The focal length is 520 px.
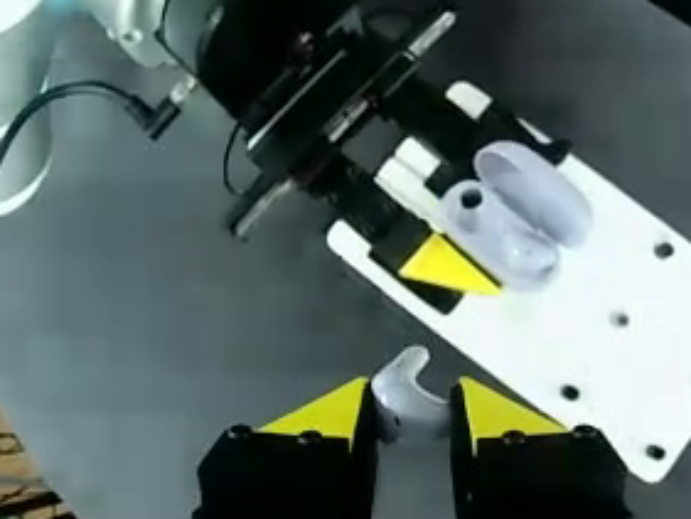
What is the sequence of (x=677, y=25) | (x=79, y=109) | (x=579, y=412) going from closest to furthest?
1. (x=579, y=412)
2. (x=677, y=25)
3. (x=79, y=109)

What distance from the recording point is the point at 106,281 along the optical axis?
1.346 feet

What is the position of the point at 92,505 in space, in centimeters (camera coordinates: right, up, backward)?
(-22.9, -21.8, -38.3)

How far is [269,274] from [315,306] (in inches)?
1.68

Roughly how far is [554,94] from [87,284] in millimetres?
417

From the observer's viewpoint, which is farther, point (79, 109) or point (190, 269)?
point (79, 109)

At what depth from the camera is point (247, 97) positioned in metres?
0.182

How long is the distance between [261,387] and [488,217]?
245 millimetres

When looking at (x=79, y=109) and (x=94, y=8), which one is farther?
(x=79, y=109)

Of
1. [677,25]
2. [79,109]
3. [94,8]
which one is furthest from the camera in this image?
[79,109]

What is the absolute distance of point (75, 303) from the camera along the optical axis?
0.414 metres

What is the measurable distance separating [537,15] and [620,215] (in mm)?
184

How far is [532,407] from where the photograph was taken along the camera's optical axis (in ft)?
1.081

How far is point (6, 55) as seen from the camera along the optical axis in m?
0.214

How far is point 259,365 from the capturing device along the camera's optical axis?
372mm

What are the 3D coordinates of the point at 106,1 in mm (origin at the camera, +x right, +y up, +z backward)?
(-122, 119, -213)

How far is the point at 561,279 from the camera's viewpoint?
33.4cm

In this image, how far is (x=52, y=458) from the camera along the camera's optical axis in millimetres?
398

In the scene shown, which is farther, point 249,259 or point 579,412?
point 249,259

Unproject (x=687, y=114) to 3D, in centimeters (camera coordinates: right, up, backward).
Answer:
(27.0, 11.2, -33.8)

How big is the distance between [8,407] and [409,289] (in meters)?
0.403

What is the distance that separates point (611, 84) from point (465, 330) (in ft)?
0.738

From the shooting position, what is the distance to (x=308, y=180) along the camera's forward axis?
206mm
